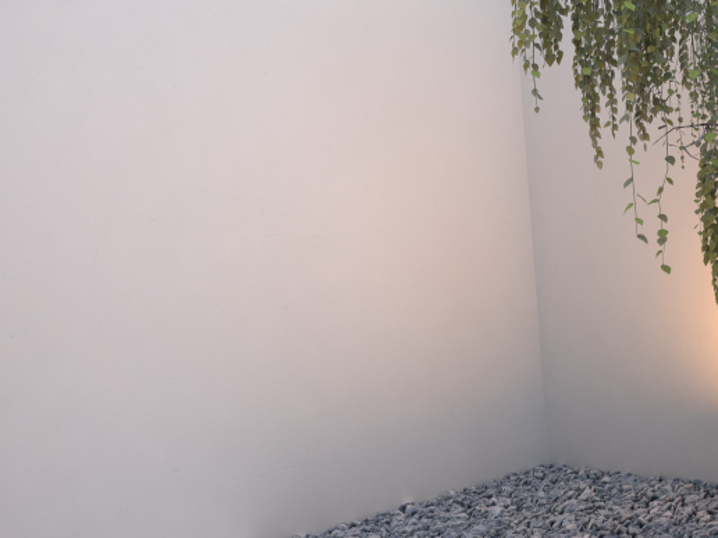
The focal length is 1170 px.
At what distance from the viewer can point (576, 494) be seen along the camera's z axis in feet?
15.3

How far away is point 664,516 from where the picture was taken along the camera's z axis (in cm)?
414

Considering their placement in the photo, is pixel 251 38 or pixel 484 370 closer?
pixel 251 38

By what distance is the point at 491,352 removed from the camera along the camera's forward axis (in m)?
5.20

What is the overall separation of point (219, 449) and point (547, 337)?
1.59m

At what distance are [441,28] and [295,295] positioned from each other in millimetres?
1323

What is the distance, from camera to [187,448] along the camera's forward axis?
4.43 meters

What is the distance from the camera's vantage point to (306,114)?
186 inches

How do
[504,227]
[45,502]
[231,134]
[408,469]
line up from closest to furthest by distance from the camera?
[45,502], [231,134], [408,469], [504,227]

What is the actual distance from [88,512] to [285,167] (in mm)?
1389

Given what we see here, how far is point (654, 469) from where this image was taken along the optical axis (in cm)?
482

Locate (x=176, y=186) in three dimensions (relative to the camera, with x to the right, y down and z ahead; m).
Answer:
(-0.61, -0.29, 4.43)

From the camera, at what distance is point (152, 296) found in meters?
4.38

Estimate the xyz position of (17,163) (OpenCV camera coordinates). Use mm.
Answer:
(-1040, -334, 4152)

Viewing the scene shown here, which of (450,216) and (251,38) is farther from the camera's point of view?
(450,216)

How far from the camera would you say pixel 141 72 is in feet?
14.4

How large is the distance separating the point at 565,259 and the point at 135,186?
72.5 inches

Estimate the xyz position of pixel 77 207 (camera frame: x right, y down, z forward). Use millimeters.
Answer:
(-886, -200, 4248)

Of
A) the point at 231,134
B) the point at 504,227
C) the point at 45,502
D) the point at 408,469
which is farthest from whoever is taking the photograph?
the point at 504,227

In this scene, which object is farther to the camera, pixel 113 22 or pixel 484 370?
pixel 484 370

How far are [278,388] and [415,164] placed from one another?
3.55ft

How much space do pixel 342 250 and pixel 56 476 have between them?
130 cm

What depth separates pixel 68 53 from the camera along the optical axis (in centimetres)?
425
